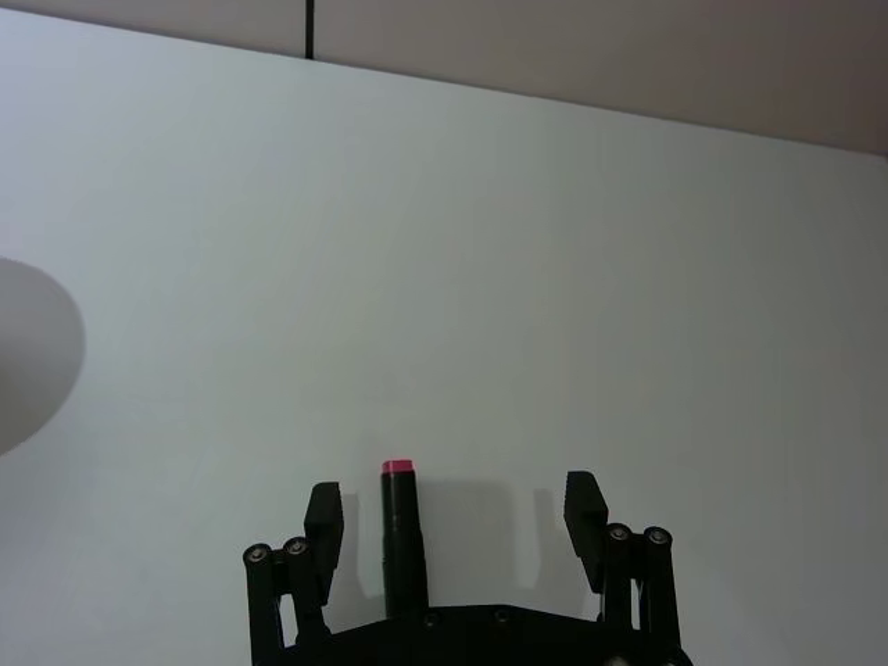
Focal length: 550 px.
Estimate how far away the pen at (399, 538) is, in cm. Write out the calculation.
Real size ≈ 1.5 cm
Opposite edges: (383, 540), (422, 537)
Size in pixels = sqrt((422 - 383)^2 + (540 - 537)^2) = 39 px
Depth = focal length * real size / size in pixels = 550 * 1.5 / 39 = 21.2 cm
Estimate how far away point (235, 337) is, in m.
0.245
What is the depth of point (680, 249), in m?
0.333
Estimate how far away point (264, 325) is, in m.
0.250
